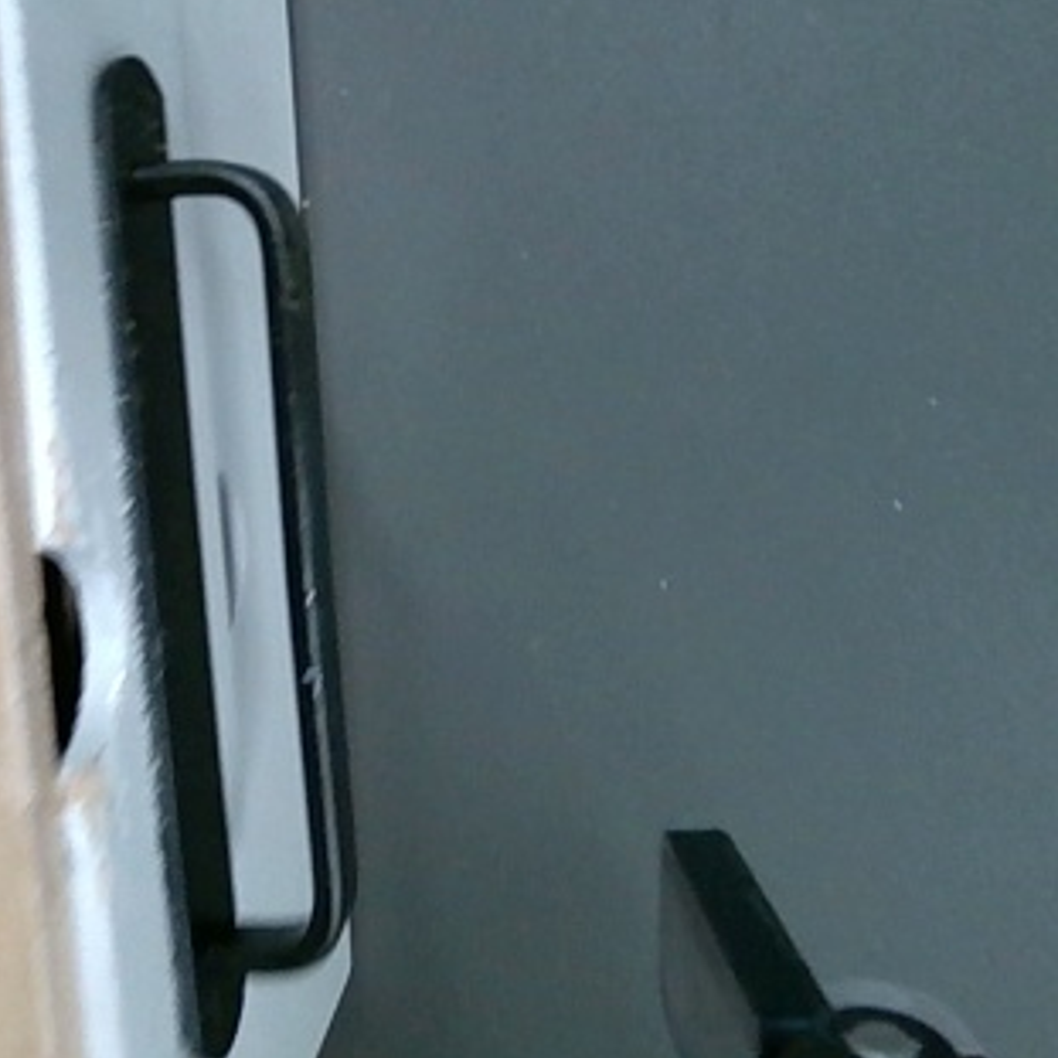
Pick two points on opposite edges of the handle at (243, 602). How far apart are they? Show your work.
Real span ≈ 16.8 cm
Opposite edges: (201, 161), (278, 970)
Span in pixels = √((278 − 201)² + (970 − 161)²) = 813 px
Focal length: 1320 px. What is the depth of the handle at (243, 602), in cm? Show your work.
Distance from the camera = focal length × real span / span in pixels = 1320 × 16.8 / 813 = 27.3 cm
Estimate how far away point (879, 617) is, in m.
0.395
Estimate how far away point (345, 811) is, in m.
0.273
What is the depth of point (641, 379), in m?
0.399
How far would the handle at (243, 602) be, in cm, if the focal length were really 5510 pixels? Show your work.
Distance from the camera = focal length × real span / span in pixels = 5510 × 16.8 / 813 = 113.9 cm
